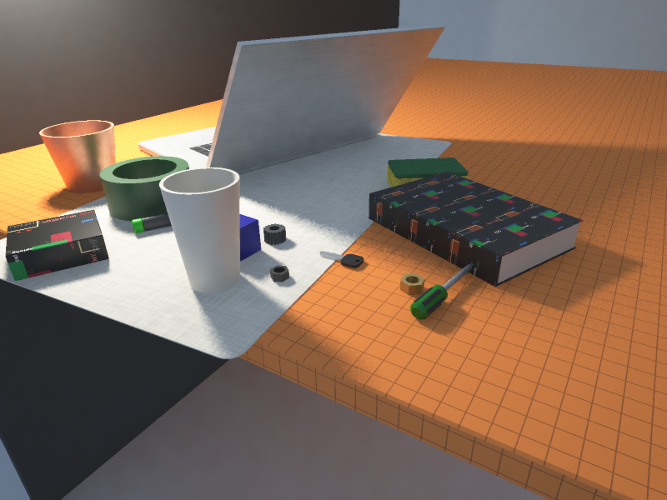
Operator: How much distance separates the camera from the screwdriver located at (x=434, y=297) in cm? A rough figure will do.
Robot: 40
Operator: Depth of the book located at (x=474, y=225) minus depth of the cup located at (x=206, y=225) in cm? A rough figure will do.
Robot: 8
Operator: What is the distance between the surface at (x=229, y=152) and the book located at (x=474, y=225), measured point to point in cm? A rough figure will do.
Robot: 35
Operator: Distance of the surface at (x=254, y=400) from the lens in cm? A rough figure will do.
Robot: 138
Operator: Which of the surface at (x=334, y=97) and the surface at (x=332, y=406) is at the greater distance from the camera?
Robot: surface at (x=332, y=406)
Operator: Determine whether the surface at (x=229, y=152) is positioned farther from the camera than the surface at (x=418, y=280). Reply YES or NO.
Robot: YES.
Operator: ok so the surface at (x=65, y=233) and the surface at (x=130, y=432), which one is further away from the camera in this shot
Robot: surface at (x=130, y=432)
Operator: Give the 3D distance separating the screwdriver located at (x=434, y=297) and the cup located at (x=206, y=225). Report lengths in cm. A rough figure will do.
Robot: 20
